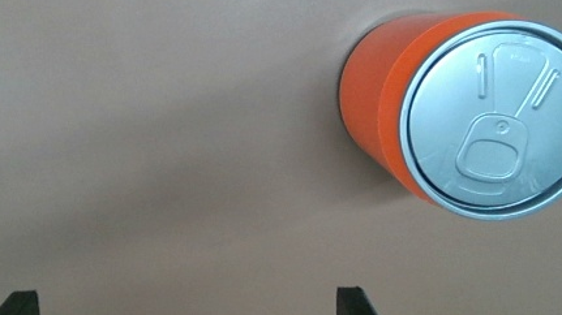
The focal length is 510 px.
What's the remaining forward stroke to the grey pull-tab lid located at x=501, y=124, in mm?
about 253 millimeters
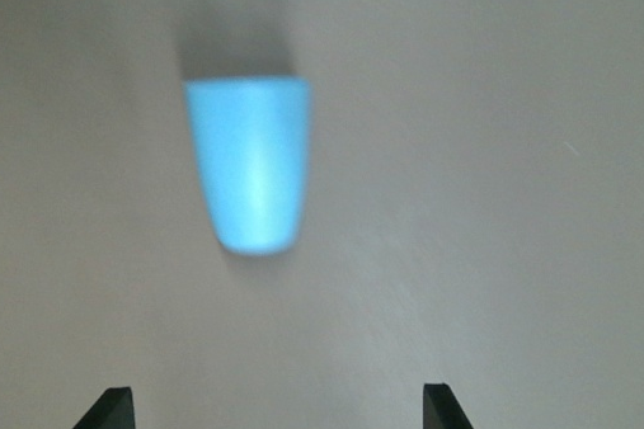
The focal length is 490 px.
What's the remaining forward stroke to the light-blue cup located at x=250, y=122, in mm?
about 137 millimeters
